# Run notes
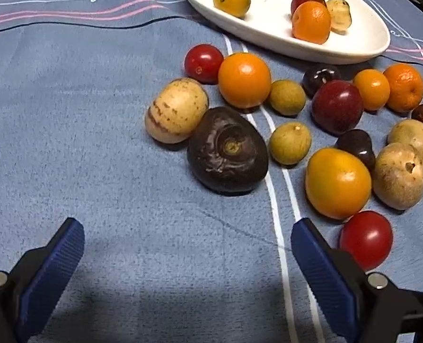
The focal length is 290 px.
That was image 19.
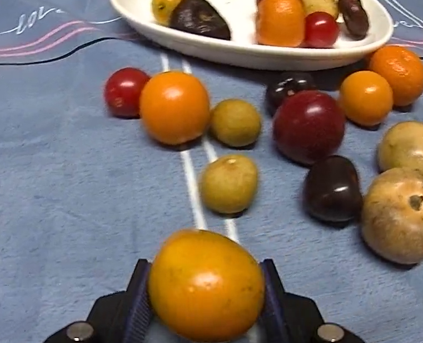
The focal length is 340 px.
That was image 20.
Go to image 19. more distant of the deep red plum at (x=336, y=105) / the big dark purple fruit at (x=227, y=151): deep red plum
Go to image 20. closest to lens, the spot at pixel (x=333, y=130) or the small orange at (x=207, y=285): small orange at (x=207, y=285)
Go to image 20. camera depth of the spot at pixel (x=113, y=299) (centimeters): 9
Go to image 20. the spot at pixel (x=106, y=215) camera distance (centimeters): 15
